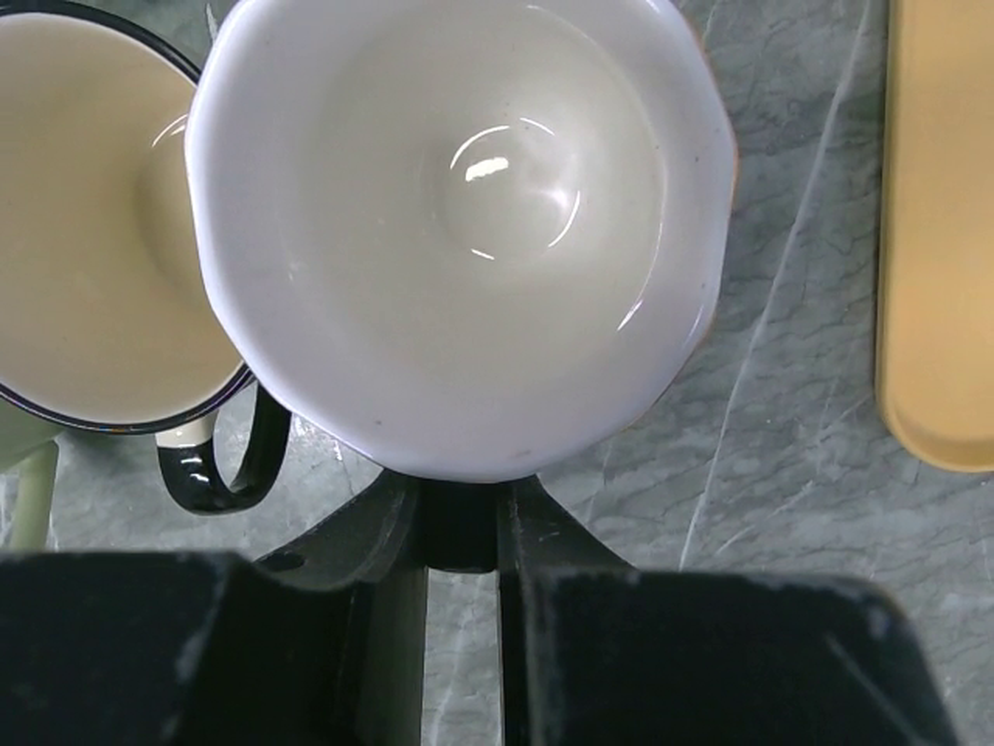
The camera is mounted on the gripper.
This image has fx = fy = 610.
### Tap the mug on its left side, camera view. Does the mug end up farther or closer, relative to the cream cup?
Farther.

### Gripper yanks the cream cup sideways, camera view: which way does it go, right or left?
Right.

